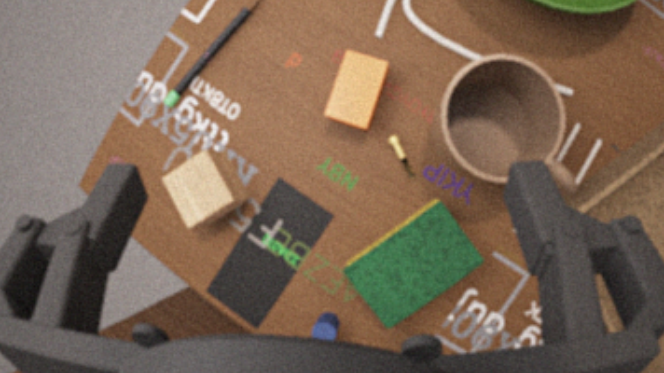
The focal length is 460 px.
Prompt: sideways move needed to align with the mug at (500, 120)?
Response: right: 4.8 inches

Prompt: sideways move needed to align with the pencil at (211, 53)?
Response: left: 4.5 inches

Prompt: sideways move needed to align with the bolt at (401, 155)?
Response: right: 1.6 inches

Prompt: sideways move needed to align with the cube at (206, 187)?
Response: left: 4.1 inches

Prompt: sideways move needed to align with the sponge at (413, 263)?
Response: right: 1.8 inches

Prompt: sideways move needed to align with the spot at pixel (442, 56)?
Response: right: 3.0 inches

